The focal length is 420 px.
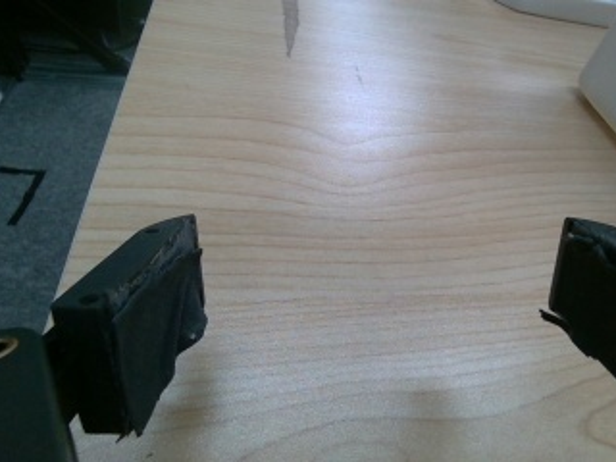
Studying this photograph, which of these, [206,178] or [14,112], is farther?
[14,112]

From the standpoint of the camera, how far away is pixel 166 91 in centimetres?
20.6

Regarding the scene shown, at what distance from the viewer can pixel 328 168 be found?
0.187 m

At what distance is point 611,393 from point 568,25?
322mm

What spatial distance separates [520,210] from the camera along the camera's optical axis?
7.46 inches

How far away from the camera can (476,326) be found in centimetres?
14.8

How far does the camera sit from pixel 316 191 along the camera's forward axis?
0.178 meters

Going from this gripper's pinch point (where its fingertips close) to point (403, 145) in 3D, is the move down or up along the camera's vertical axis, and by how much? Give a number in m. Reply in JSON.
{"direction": "up", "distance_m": 0.045}

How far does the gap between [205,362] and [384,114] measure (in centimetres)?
15.5

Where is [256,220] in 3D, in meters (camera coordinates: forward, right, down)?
(0.163, -0.019, -0.004)

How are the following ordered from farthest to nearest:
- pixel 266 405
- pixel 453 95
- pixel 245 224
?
pixel 453 95 → pixel 245 224 → pixel 266 405

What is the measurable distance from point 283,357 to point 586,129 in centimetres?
22.8

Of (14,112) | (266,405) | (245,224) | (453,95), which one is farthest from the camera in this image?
(14,112)

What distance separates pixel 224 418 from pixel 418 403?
0.058m

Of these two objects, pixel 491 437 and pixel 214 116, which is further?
pixel 214 116

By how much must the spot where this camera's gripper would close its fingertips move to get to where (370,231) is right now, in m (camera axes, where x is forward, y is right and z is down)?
(0.057, 0.008, -0.002)

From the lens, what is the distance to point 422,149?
207mm

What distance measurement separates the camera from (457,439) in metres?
0.122

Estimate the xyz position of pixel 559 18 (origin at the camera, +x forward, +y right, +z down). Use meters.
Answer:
(0.336, 0.212, -0.179)

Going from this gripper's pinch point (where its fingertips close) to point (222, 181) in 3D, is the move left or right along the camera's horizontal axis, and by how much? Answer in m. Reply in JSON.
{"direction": "left", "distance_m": 0.052}

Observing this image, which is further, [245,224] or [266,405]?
[245,224]

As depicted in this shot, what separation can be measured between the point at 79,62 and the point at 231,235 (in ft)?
3.451

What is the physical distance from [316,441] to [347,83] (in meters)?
0.184

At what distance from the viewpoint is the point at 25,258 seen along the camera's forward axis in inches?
27.64

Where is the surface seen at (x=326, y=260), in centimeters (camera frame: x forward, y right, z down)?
(15.6, 0.7, 1.1)

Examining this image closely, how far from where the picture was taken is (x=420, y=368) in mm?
135

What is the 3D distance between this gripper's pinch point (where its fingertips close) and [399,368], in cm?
5.0
